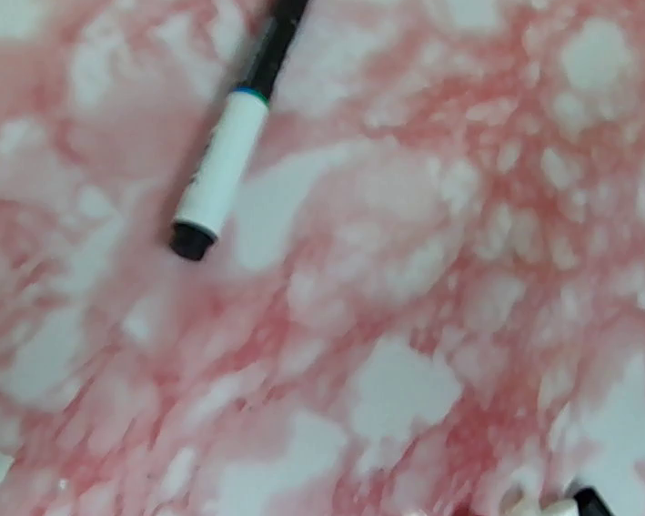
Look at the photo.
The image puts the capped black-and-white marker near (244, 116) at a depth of 22 cm.
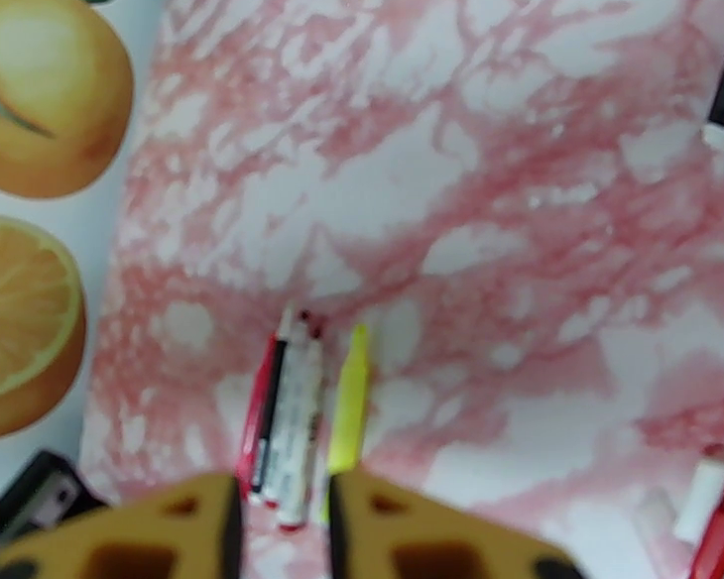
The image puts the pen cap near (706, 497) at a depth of 22 cm.
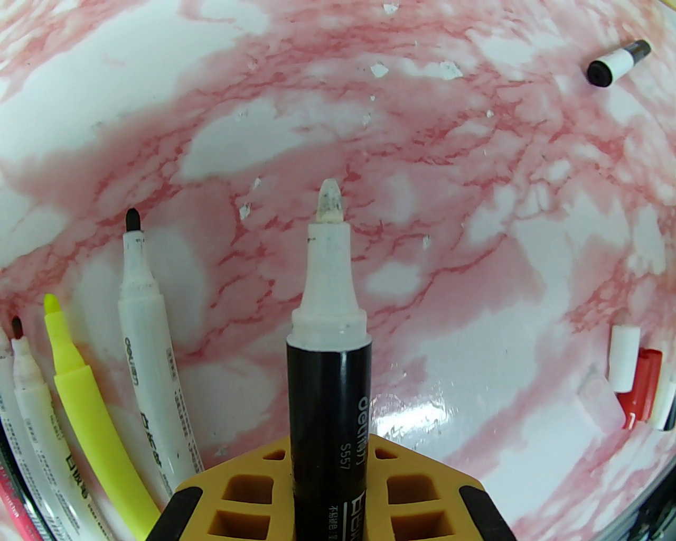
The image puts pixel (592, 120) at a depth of 13 cm.
